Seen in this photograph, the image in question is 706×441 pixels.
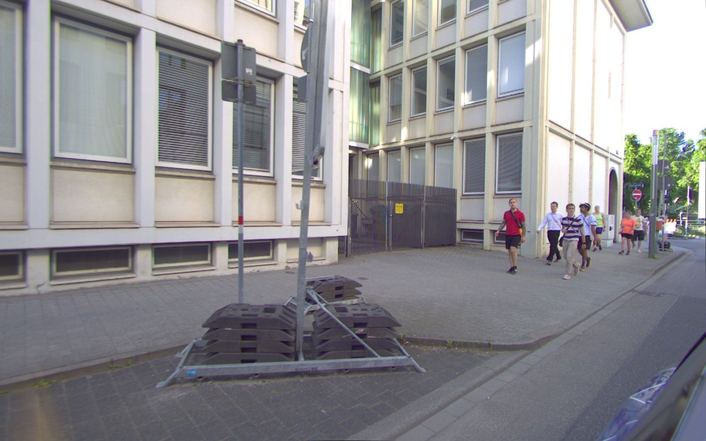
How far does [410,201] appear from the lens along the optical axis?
11.7m

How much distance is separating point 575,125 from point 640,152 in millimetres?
34272

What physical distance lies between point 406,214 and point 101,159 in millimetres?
8221

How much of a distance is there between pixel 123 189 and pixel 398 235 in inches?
299

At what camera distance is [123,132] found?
5.82 metres

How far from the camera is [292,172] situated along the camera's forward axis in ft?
27.3

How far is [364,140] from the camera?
16.4m

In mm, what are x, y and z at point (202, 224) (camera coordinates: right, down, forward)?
(-2536, 133, 6354)

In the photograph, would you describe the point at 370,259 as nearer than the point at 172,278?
No

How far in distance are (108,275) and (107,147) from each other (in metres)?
1.90

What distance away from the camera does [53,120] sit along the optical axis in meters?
5.18

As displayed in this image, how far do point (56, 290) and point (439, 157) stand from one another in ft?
42.1

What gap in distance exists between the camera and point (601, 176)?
16.7 m

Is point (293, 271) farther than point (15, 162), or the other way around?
point (293, 271)

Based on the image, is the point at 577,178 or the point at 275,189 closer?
the point at 275,189

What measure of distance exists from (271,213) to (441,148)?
9.31 metres

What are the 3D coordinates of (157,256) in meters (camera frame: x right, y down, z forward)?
(-3.22, 0.65, 6.18)

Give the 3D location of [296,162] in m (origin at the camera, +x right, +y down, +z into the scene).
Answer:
(-1.13, -1.14, 8.03)

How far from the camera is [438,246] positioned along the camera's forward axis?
13.0 meters

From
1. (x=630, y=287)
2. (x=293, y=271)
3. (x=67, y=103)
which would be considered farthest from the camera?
(x=630, y=287)

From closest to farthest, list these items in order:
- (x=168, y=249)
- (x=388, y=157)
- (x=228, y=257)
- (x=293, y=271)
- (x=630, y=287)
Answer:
(x=168, y=249) < (x=228, y=257) < (x=293, y=271) < (x=630, y=287) < (x=388, y=157)

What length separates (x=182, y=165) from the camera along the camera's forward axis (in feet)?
21.1

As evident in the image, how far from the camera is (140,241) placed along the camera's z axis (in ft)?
18.8
